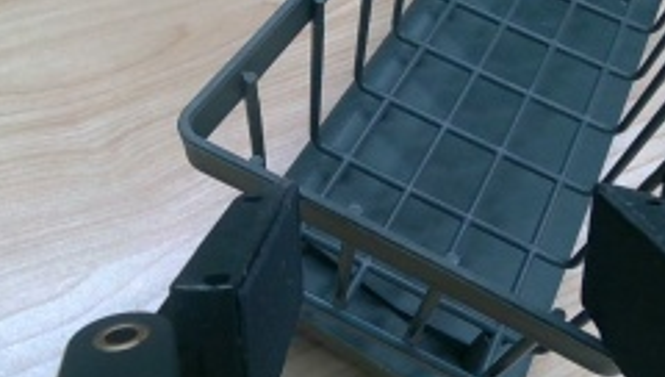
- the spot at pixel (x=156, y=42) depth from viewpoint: 10in
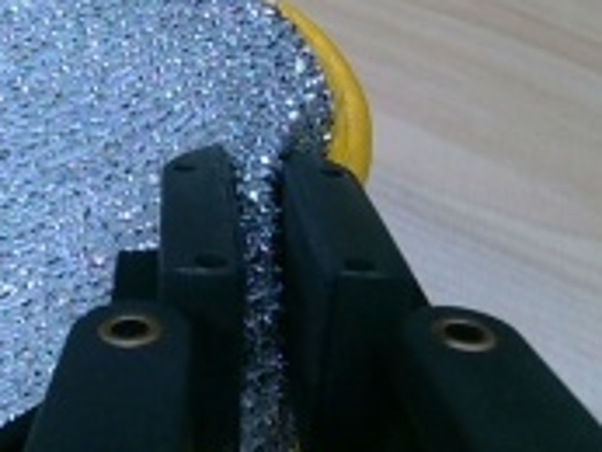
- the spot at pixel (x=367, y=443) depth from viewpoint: 3in
